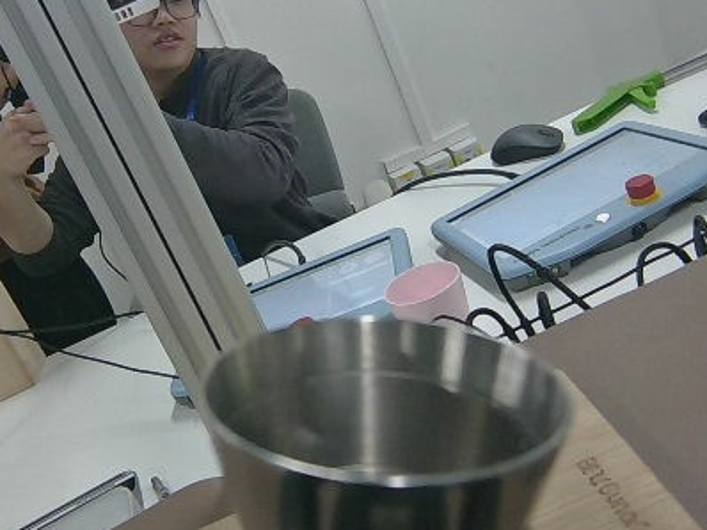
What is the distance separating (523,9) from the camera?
2474mm

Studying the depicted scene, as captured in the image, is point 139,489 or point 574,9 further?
point 574,9

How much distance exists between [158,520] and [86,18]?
1.090 ft

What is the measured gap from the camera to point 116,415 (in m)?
0.985

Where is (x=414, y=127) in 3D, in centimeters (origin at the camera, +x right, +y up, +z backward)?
(18.6, 42.0, -251.1)

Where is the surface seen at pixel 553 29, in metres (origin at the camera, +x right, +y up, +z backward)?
(0.605, 0.715, -2.513)

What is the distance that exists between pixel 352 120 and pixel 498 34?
508mm

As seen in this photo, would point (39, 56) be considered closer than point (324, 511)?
No

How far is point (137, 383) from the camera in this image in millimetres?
1045

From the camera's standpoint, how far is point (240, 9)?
229.1 centimetres

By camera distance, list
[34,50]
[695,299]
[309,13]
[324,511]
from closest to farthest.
[324,511], [34,50], [695,299], [309,13]

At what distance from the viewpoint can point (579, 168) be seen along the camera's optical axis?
1011 mm

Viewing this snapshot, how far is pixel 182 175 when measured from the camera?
484 mm

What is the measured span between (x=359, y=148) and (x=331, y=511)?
7.740 ft

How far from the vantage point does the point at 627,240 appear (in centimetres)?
86.4

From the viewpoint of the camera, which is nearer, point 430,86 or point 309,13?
point 309,13

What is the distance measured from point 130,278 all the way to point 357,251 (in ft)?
1.855

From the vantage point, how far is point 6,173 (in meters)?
1.135

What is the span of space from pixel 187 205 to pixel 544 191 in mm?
602

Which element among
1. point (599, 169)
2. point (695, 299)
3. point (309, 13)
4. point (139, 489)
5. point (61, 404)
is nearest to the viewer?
point (695, 299)

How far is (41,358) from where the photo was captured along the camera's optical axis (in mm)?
1227

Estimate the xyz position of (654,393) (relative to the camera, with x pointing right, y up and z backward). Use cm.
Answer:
(17.4, -7.4, -49.6)

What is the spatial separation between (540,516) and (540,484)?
0.233 m
